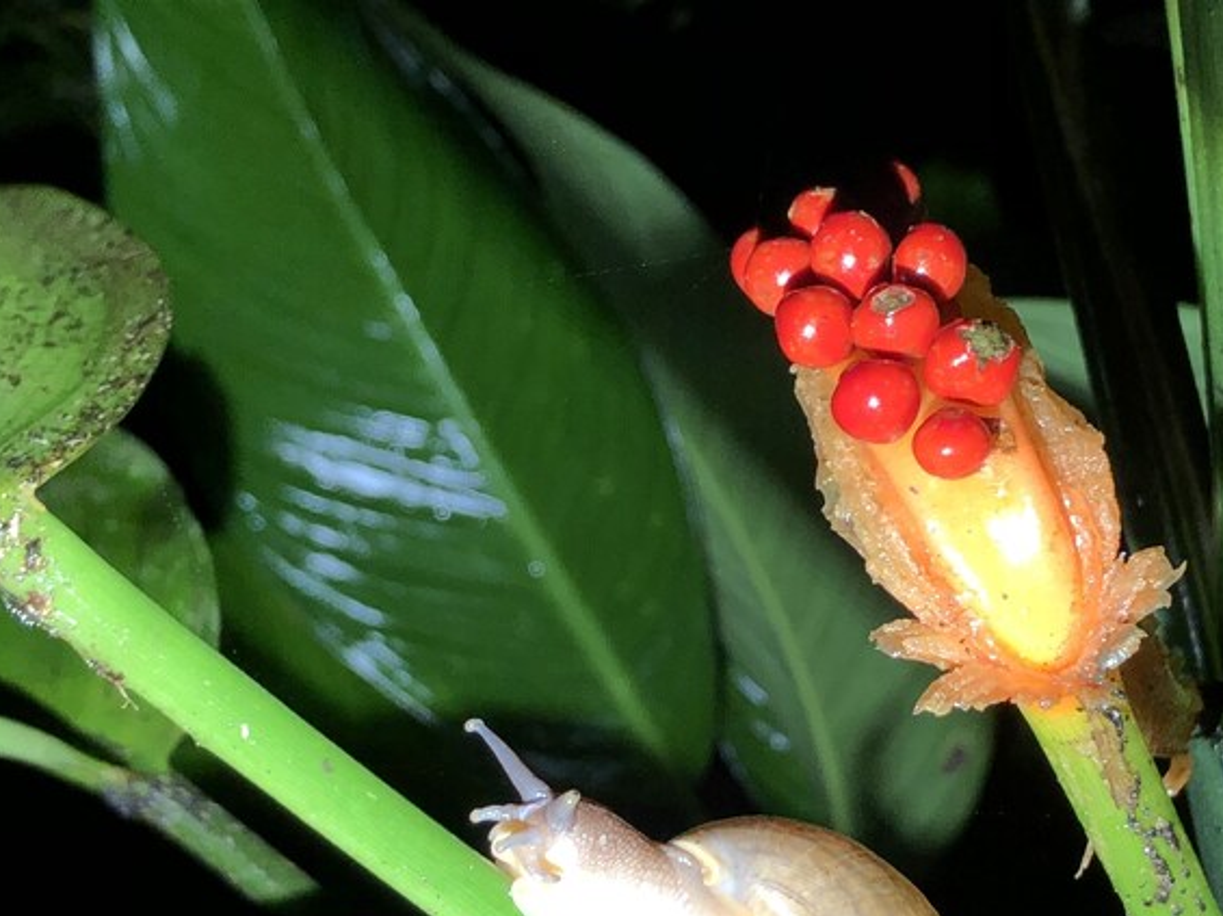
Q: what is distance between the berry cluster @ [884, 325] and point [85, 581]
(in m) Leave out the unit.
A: 0.073
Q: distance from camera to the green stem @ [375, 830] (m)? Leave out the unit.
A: 0.202
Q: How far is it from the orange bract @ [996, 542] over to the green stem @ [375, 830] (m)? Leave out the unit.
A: 0.061
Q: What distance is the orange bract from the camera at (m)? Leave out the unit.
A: 0.194
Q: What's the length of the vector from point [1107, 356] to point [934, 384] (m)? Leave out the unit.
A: 0.102
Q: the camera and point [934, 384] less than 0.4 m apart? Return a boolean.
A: true
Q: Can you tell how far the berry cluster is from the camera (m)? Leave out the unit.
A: 0.185
